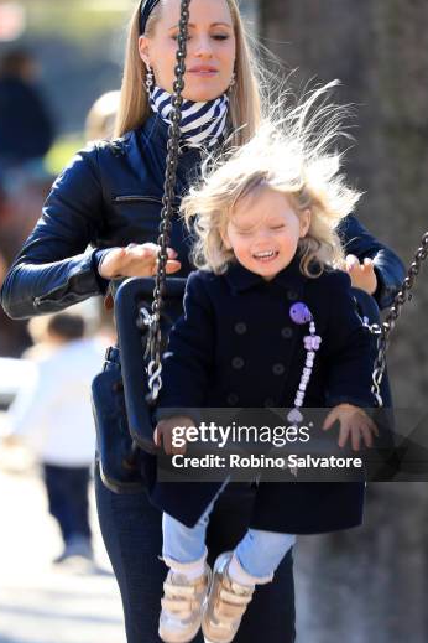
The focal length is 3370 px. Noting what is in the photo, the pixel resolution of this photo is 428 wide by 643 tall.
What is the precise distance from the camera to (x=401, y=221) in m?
10.1

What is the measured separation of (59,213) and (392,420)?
0.93m

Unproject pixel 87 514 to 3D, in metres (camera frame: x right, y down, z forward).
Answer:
(-0.53, 0.80, 14.02)

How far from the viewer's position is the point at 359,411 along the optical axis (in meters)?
5.72

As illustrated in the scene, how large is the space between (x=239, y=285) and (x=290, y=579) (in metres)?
0.85

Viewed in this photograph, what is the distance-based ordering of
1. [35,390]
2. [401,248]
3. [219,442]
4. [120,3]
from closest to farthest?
[219,442] → [401,248] → [35,390] → [120,3]

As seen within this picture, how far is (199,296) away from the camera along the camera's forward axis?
5.71m

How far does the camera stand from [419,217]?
10.1 meters

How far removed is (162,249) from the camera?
18.6ft

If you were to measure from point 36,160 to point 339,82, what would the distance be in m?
14.5

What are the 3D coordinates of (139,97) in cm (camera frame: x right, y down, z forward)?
(-15, -45, 671)

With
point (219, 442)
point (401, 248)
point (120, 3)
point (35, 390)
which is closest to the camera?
point (219, 442)

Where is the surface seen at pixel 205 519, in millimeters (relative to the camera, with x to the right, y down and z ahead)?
(-14, 345, 5883)

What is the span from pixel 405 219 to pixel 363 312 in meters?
4.20

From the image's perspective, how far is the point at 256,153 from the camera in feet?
19.4

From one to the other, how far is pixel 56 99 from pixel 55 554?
5710cm

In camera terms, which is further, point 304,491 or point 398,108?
point 398,108

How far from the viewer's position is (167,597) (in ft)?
19.5

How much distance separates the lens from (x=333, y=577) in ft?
34.0

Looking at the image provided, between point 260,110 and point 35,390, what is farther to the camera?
point 35,390

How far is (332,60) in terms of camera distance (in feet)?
33.1

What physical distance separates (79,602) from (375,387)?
6929 mm

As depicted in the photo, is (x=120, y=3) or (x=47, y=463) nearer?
(x=47, y=463)
